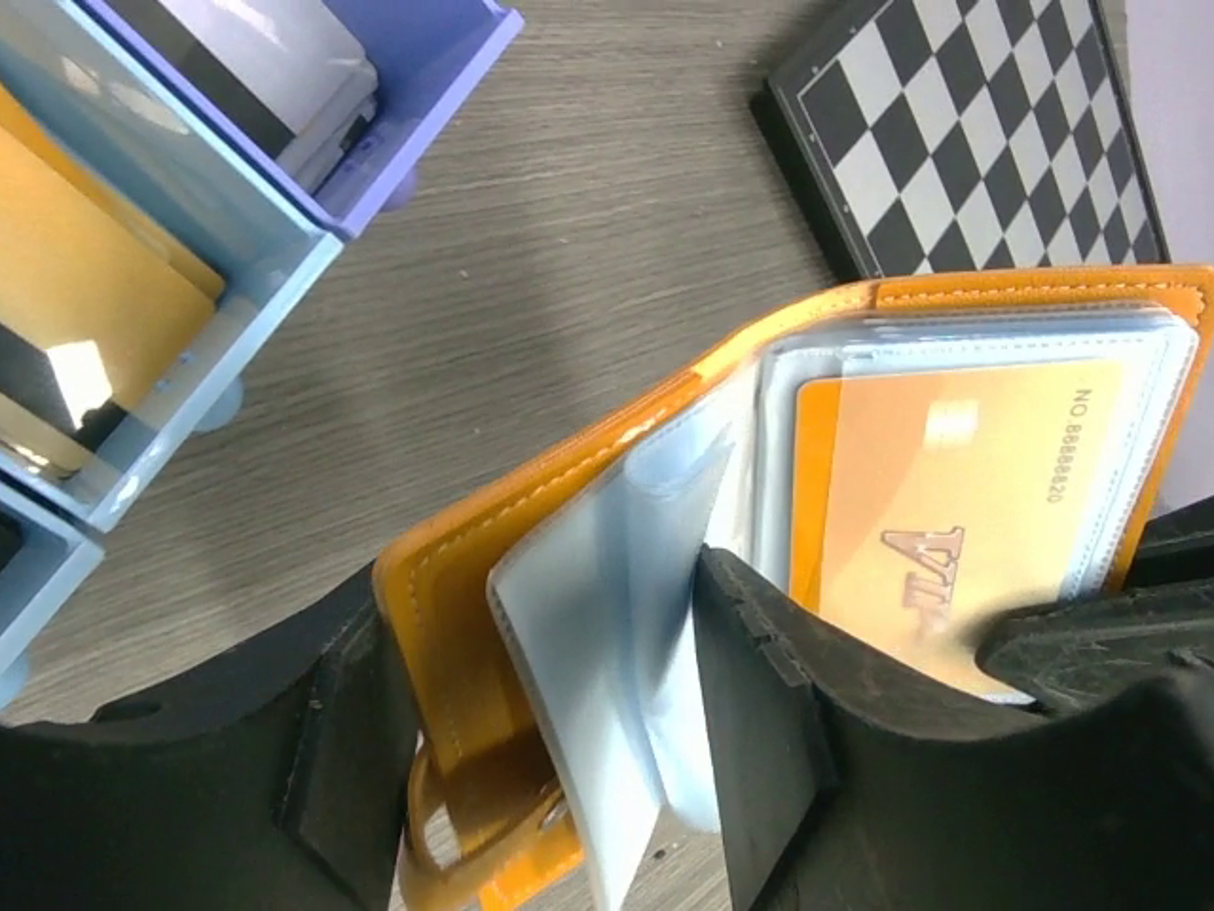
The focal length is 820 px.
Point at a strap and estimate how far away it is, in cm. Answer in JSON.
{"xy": [488, 858], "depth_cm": 12.1}
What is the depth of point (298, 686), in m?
0.08
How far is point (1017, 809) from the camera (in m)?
0.04
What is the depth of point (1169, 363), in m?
0.14
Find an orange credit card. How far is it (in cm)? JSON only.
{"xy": [945, 456], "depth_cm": 14.7}
